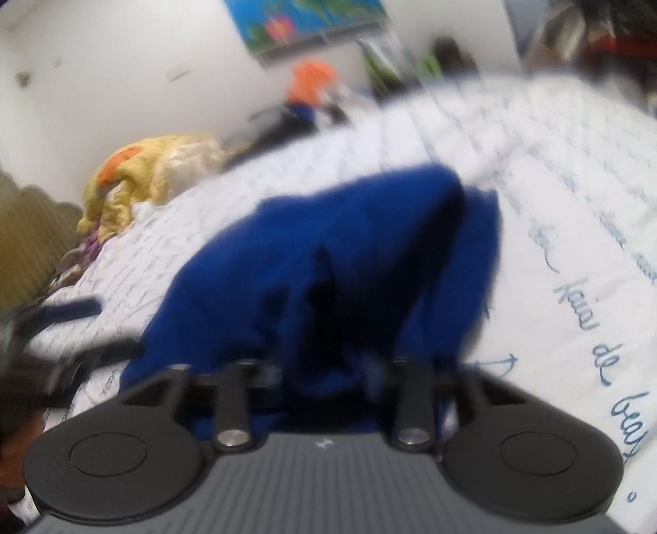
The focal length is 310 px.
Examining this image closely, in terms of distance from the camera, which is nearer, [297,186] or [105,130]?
[297,186]

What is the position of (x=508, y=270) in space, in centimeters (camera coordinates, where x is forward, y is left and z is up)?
(17.5, -11.9, 0.4)

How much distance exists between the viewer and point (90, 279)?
58.2 cm

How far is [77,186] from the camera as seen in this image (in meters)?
1.77

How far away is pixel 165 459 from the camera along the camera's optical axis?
1.77 inches

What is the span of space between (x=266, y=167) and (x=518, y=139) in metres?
0.51

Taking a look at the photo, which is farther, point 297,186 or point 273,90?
point 273,90

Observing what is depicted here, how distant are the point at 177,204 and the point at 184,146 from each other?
0.842 feet

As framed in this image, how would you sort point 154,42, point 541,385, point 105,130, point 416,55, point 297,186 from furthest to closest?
point 416,55, point 105,130, point 154,42, point 297,186, point 541,385

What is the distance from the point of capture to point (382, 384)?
83 mm

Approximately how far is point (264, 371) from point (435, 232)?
0.13m

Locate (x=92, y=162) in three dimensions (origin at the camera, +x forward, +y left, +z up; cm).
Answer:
(174.3, 179.3, 87.4)

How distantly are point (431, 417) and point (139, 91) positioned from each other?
2.51 meters

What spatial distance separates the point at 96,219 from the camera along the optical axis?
3.045ft

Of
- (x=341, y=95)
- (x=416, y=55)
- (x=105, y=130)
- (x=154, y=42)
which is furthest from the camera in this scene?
(x=416, y=55)

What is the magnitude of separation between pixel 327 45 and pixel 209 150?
69.32 inches

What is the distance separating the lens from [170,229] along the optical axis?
0.58 m

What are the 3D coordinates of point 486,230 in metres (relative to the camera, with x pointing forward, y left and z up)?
(0.189, -0.110, 0.031)

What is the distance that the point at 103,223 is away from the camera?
894mm

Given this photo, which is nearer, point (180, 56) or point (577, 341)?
point (577, 341)

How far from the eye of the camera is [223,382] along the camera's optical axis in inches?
3.14

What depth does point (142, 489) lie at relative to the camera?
0.04 meters

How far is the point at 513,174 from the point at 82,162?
264.7 cm
